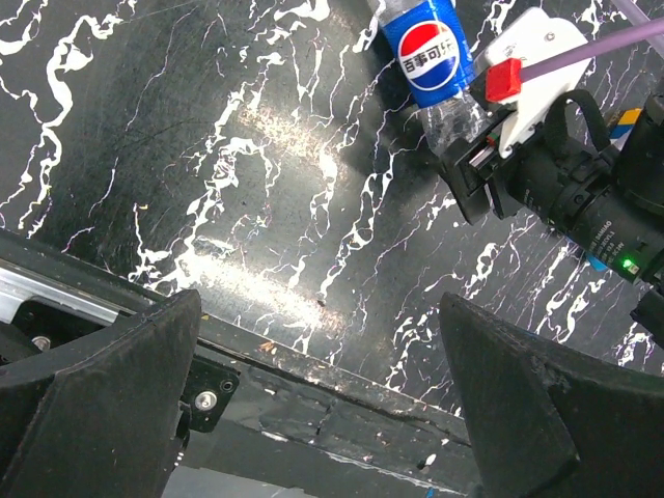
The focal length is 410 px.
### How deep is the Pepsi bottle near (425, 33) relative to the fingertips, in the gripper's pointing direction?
About 26.8cm.

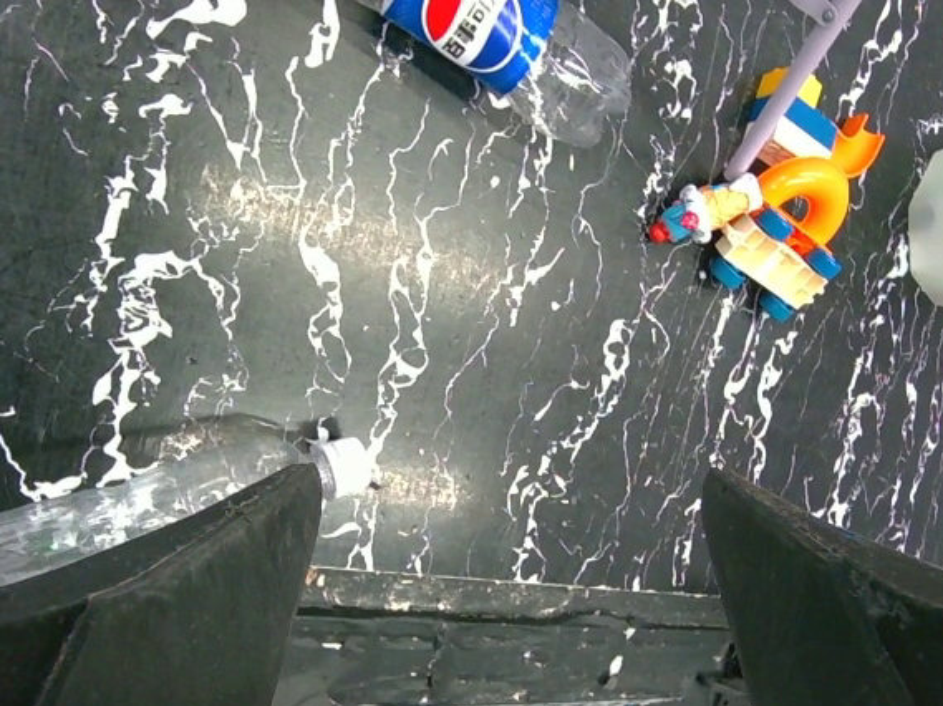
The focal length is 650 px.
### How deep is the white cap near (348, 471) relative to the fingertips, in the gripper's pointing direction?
About 11.5cm.

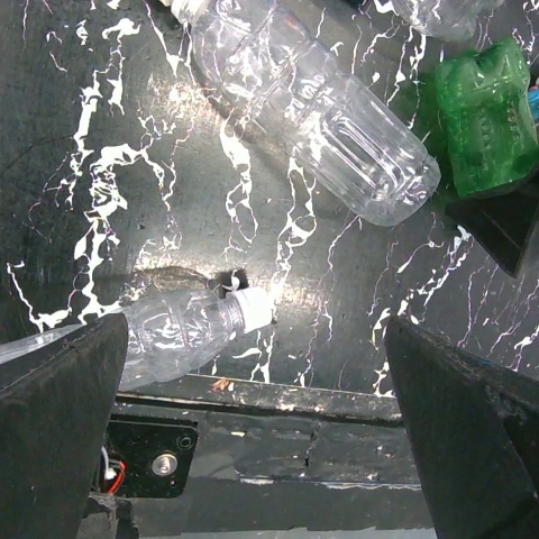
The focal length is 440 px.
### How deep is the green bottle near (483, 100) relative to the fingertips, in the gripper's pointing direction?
About 20.2cm.

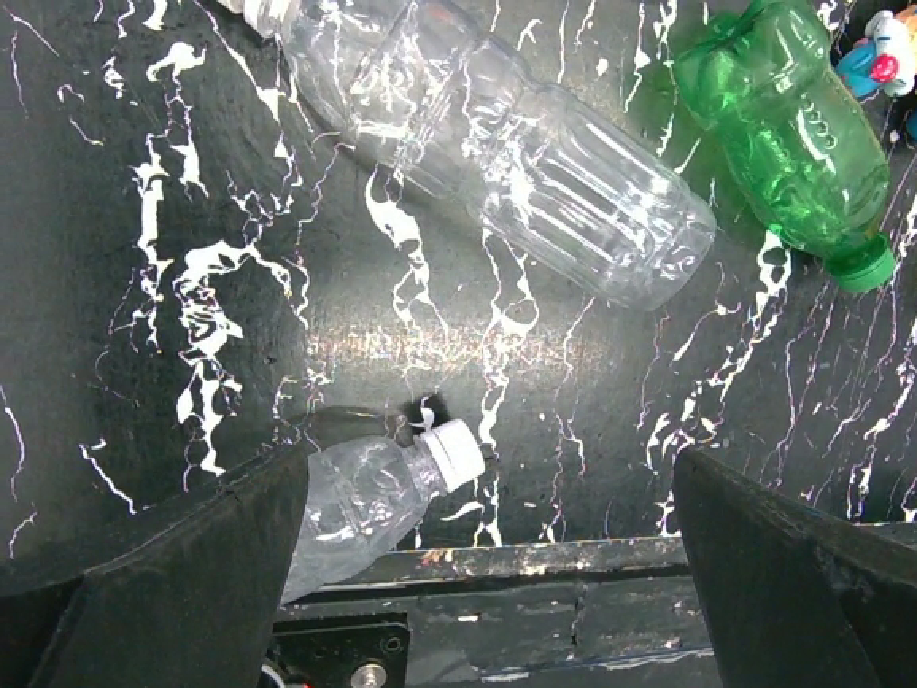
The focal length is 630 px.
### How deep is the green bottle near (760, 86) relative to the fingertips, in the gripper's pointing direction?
About 18.2cm.

